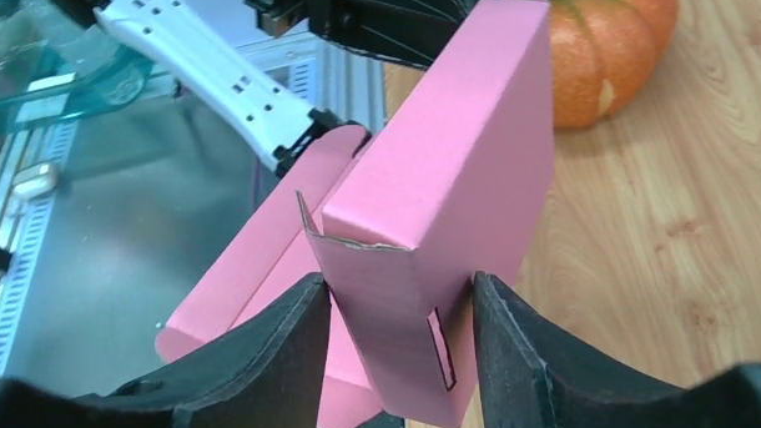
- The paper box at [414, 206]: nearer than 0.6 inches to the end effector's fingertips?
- nope
